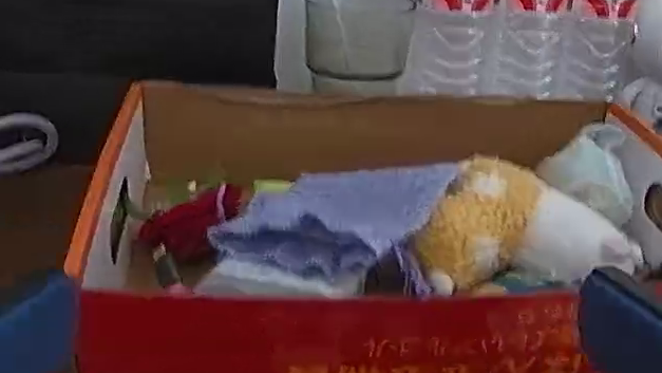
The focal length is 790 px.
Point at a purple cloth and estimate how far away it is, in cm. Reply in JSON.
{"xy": [325, 224], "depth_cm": 33.3}
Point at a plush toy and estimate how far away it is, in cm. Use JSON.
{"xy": [502, 215], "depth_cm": 41.6}
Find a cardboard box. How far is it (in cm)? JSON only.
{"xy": [150, 349], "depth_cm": 29.7}
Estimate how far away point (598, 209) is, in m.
0.438
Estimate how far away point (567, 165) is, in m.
0.459
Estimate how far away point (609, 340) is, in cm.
12.1
